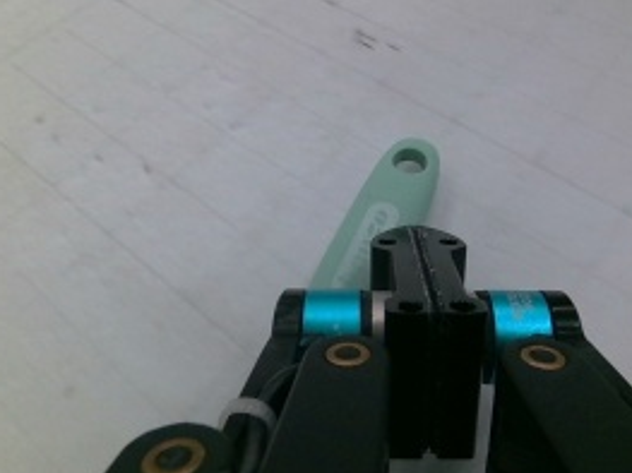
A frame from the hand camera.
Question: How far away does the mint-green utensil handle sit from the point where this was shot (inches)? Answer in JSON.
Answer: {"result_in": 4.1}

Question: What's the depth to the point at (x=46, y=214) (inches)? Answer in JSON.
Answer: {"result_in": 5.4}

